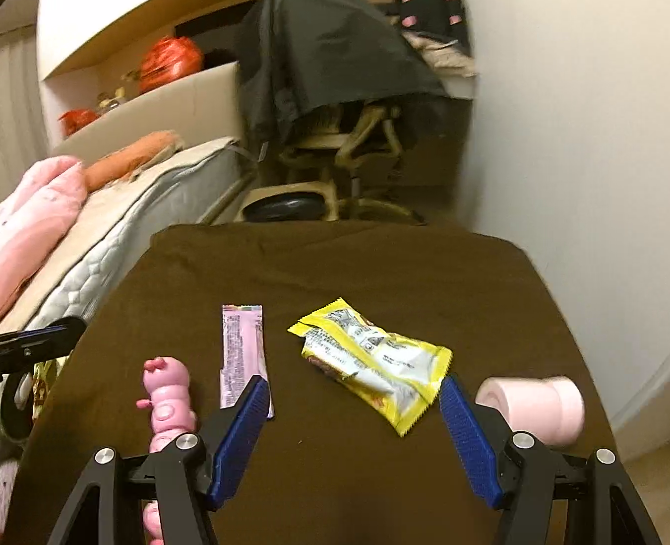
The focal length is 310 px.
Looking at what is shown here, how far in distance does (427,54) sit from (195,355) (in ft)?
3.863

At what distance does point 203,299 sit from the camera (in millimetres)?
294

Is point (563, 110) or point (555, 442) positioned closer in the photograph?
point (555, 442)

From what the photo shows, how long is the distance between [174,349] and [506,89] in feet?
3.323

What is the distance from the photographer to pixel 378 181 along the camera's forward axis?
1.254m

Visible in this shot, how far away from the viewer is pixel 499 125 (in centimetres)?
80.6

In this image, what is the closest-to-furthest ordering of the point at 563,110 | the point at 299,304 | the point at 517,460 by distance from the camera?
the point at 517,460 → the point at 299,304 → the point at 563,110

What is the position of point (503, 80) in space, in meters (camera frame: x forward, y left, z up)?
(0.703, -0.498, 0.611)

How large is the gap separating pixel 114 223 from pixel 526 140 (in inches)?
39.34

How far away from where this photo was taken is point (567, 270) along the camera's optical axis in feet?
1.641

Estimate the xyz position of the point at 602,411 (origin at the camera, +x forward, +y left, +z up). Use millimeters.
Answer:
(167, -230, -113)

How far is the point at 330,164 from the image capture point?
141.0cm

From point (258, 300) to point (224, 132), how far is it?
42.99 inches

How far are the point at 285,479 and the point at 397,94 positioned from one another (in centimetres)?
91.0

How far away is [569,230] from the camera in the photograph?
48.7 cm

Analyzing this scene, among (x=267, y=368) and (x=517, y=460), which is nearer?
(x=517, y=460)

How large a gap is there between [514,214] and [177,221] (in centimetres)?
95.0

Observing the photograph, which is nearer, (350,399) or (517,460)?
(517,460)

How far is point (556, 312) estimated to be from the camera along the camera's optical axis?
0.880ft

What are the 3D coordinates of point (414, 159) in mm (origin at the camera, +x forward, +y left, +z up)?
(1499, -405, 599)

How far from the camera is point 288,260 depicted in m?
0.341

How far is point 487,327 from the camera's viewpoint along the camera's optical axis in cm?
25.7

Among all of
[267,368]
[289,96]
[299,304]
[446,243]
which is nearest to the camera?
[267,368]
